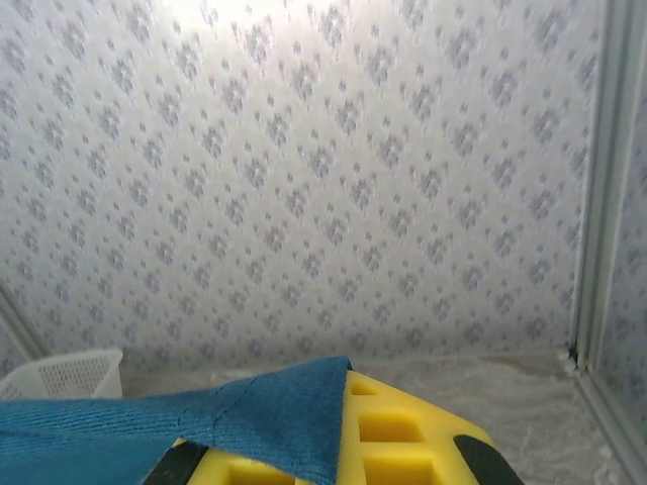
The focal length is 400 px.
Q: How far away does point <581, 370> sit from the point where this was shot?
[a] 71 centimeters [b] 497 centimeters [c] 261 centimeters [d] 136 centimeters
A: [a] 71 centimeters
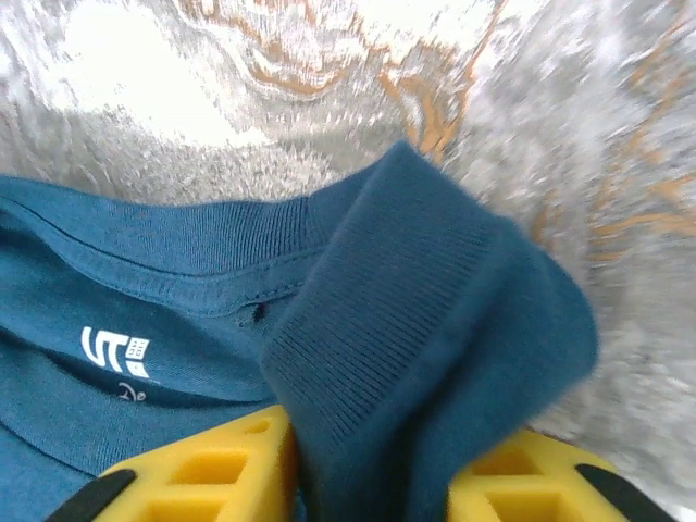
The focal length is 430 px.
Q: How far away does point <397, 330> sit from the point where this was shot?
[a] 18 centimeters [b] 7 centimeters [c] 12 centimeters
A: [b] 7 centimeters
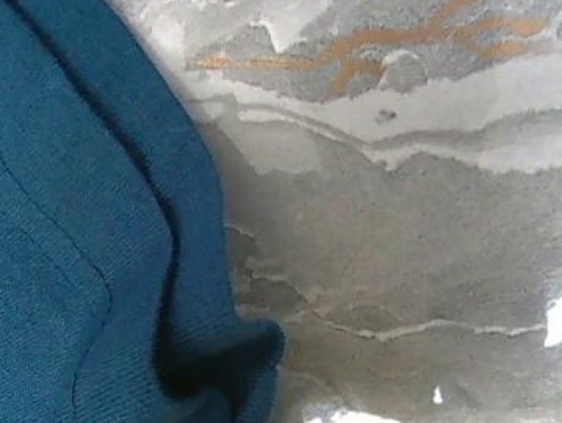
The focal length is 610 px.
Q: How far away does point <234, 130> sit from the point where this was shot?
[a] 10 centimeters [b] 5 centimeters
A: [a] 10 centimeters
